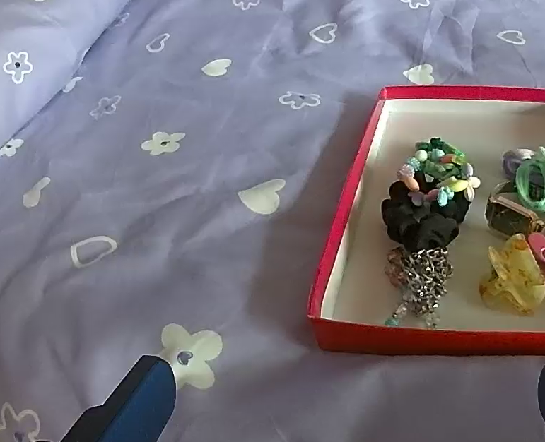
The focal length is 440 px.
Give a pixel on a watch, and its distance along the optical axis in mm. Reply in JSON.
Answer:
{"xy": [519, 215], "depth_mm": 240}

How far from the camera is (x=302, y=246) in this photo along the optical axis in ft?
0.93

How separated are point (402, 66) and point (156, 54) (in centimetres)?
33.7

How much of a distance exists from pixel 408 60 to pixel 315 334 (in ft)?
1.26

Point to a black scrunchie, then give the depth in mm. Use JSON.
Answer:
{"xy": [423, 221], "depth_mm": 246}

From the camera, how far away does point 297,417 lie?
0.589 ft

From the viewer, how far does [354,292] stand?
250 millimetres

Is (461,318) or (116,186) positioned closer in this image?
(461,318)

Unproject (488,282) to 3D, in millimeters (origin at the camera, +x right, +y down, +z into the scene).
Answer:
(121, 34, 222)

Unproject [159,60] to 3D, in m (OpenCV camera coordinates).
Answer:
(-0.162, -0.218, 0.560)

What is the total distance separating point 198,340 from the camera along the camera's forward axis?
228 millimetres

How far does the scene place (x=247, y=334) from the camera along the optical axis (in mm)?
230

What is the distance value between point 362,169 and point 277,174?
0.07 metres

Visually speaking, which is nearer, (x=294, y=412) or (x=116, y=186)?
(x=294, y=412)

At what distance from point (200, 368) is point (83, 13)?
0.58 metres

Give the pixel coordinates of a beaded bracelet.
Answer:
[441,175]

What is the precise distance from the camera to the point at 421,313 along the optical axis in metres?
0.23

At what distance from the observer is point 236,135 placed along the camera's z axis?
0.40m

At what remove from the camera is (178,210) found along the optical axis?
333 millimetres
